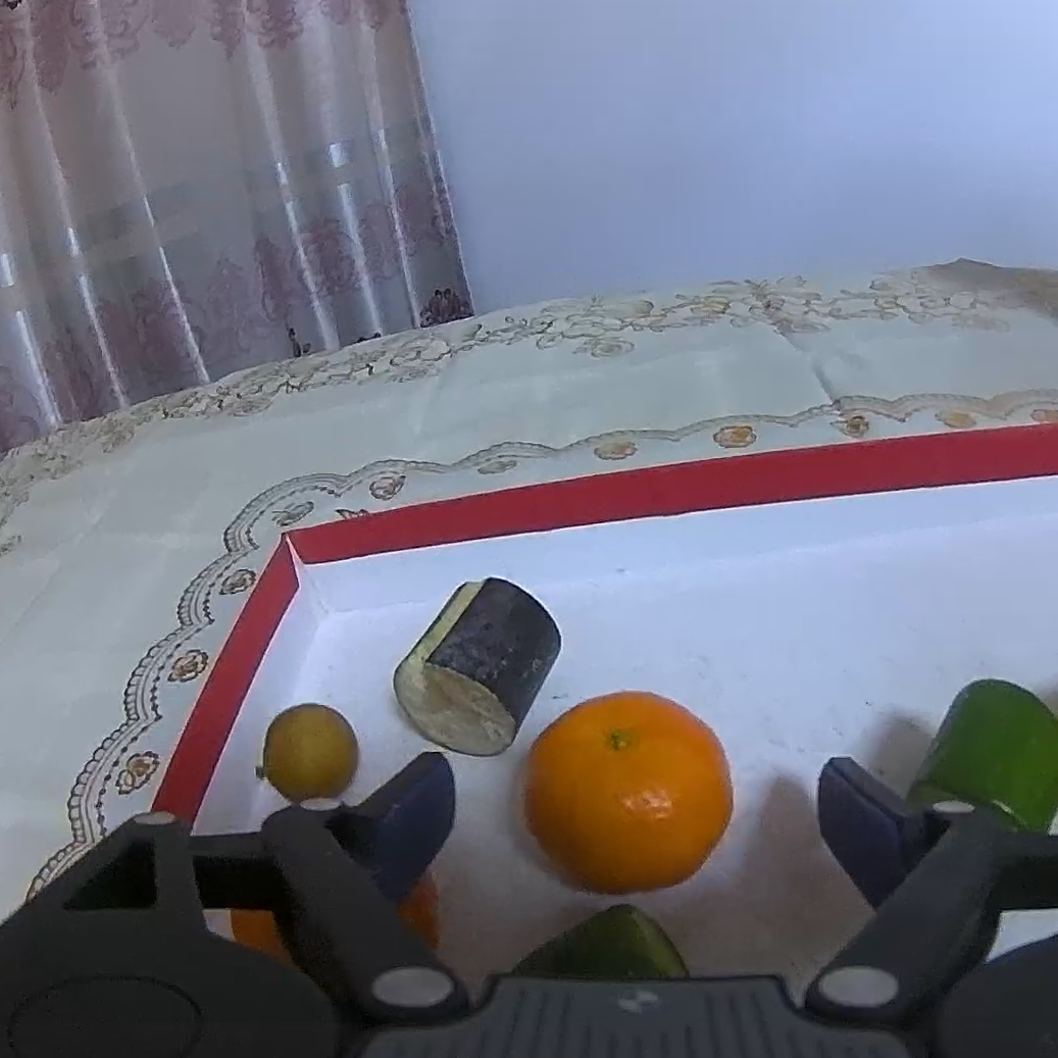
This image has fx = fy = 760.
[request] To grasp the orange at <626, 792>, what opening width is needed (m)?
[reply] 0.041 metres or so.
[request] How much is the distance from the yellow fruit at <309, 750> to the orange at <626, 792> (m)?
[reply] It comes to 0.086 metres.
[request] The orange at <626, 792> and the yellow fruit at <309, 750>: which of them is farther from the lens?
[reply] The yellow fruit lies farther out.
